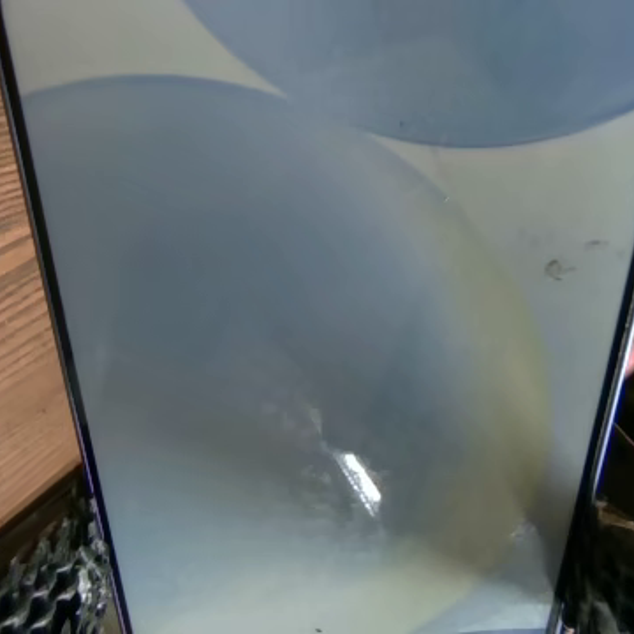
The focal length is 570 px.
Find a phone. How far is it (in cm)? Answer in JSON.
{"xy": [346, 182], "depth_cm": 6.7}
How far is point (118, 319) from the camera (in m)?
0.075
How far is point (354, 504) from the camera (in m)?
0.087
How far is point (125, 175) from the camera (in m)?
0.068
